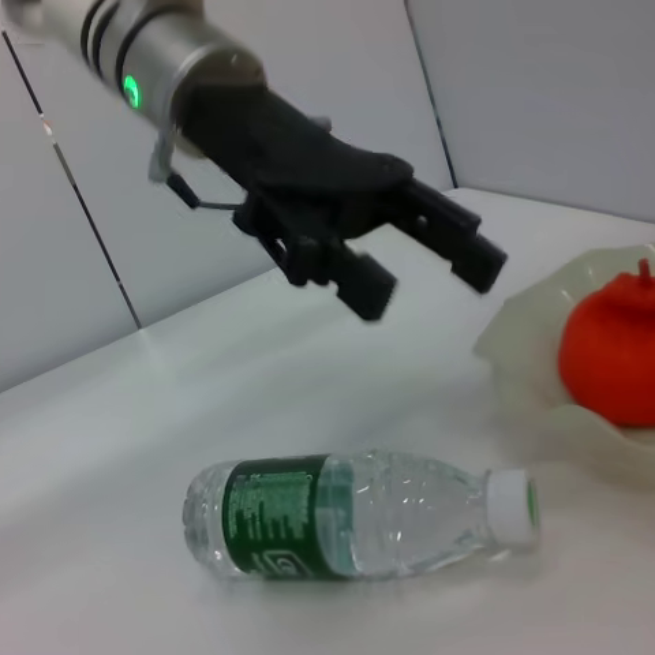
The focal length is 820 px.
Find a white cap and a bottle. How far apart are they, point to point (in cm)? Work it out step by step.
White cap: pixel (513, 512), depth ≈ 38.1 cm
Bottle: pixel (374, 515), depth ≈ 39.8 cm
Difference across the image ≈ 6.2 cm
Depth difference = 39.8 - 38.1 = 1.7 cm
Straight-line distance = √(difference across the image² + depth difference²) = √(6.2² + 1.7²) = 6.4 cm
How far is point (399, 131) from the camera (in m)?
0.947
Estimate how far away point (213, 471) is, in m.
0.456
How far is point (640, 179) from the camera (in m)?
0.674
